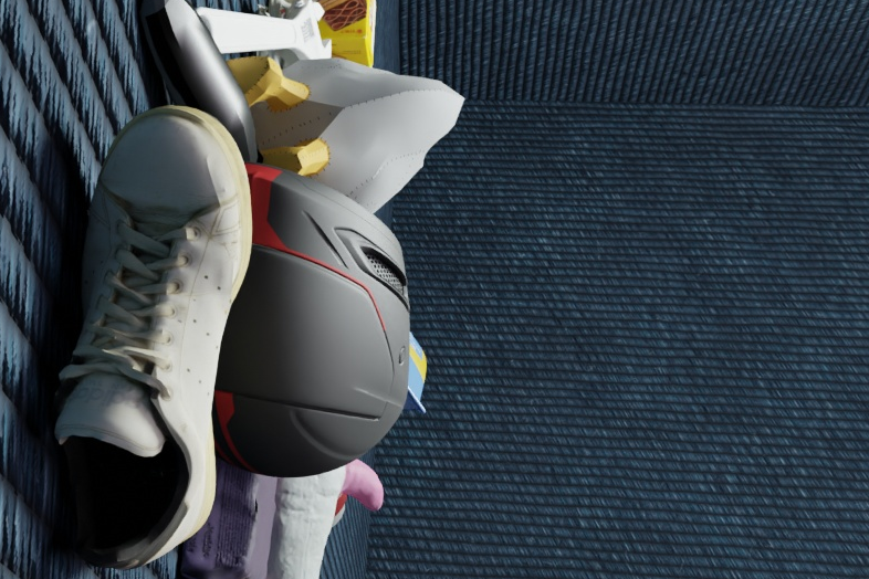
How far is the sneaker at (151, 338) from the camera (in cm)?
50.6
